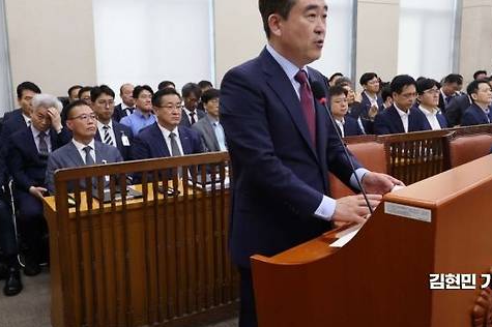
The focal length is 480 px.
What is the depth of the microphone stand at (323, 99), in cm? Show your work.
Opposite edges: (314, 80), (321, 214)
Physical size ≈ 36.3 cm
Size in pixels = √((321 - 314)² + (214 - 80)²) = 134 px
Depth = focal length × physical size / size in pixels = 480 × 36.3 / 134 = 130.0 cm
